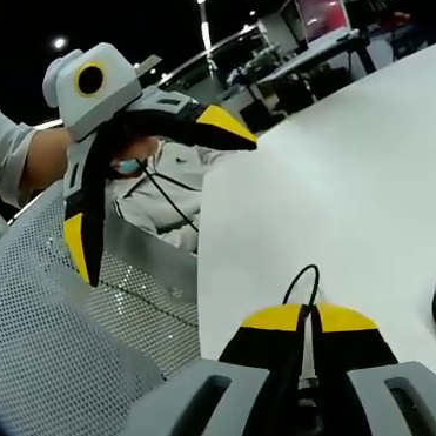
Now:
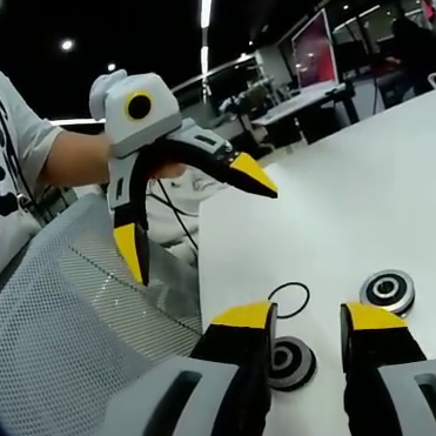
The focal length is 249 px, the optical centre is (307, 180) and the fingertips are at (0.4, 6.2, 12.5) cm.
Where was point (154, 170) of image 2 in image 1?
[121, 150]
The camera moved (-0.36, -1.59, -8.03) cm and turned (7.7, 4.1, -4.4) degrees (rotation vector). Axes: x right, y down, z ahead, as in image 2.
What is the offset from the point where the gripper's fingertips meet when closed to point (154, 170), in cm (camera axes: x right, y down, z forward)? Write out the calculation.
Same point in image 1: (121, 150)
Lens distortion: too large to triangulate
Estimated depth ≈ 22.6 cm
Right of the camera ≈ -16.1 cm
Down from the camera ≈ -1.0 cm
From the fingertips = (right, down, depth) - fingertips = (-16.1, -1.0, 22.6) - (0.4, 6.2, 12.5) = (-16.5, -7.2, 10.1) cm
Between the fingers? no
